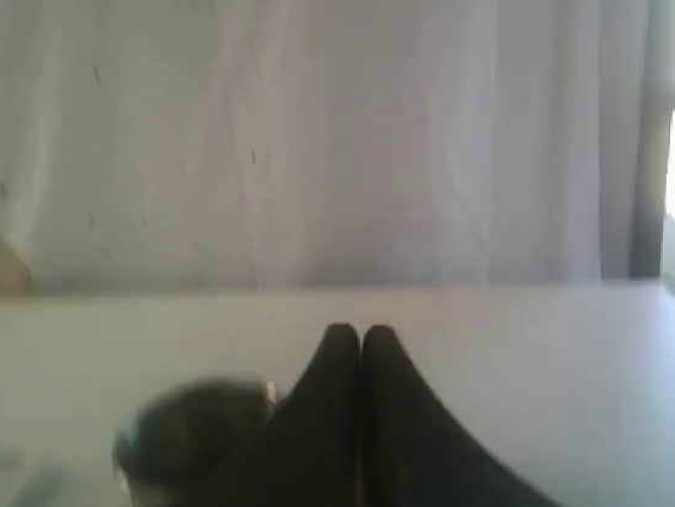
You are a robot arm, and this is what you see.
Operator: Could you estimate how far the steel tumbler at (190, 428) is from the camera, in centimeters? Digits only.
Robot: 38.6
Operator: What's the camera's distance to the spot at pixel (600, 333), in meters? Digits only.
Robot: 0.587
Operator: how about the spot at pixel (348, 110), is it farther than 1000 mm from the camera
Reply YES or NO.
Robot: NO
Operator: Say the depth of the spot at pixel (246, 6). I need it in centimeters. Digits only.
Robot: 72.2
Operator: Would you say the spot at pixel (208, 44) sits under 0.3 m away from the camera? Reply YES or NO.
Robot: NO
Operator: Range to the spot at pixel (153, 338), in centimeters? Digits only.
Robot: 67.6
